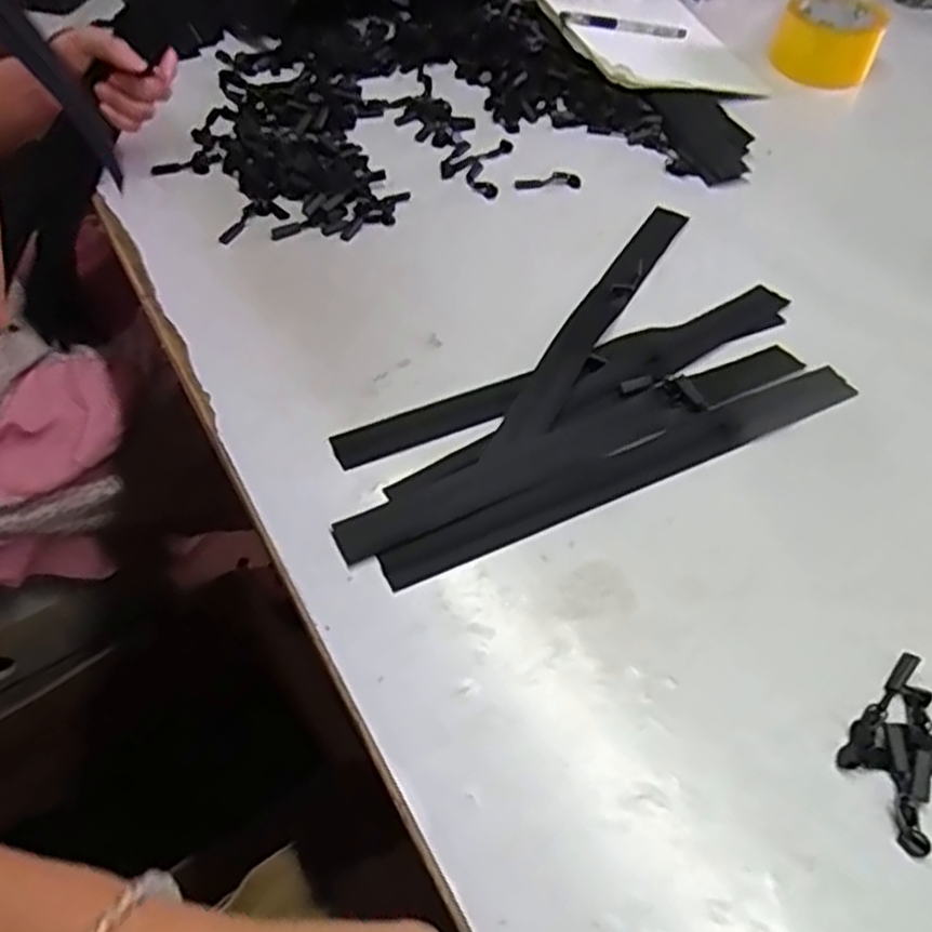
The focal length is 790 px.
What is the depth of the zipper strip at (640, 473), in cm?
51.6
